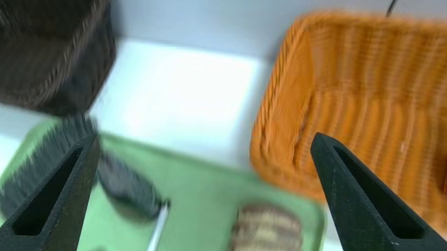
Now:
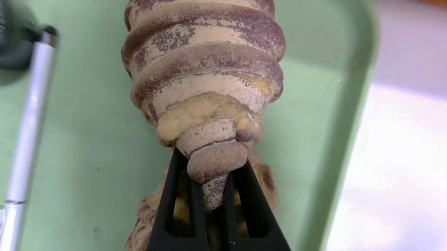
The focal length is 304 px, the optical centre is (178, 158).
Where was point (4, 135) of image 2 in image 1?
[138, 250]
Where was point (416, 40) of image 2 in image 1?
hidden
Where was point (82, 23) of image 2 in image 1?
[184, 195]
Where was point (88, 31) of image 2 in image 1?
[186, 199]
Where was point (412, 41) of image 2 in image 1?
hidden
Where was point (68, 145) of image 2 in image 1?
out of view
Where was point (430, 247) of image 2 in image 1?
out of view
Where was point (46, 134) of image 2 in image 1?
out of view
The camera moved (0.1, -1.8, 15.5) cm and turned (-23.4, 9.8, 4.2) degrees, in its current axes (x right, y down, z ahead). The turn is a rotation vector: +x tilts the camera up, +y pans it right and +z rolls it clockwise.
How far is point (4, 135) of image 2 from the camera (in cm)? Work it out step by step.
In image 1: (138, 250)
Lens distortion: small
Without the rotation = (138, 250) rotated by (23.4, -9.8, -4.2) degrees = (88, 128)
Shift in x = 88 - 4 = 84 px
Pixels from centre = 88 - 178 = -90 px
Depth = (focal length × move right - pixels from centre × move ahead) / shift = (304 × 0.1 - (-90) × 15.5) / 84 = (30.4 - (-1395)) / 84 = 1425.4 / 84 = 17.0 cm
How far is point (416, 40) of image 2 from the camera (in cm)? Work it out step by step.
In image 1: hidden, so can't triangulate
Depth by eye ≈ 17.3 cm
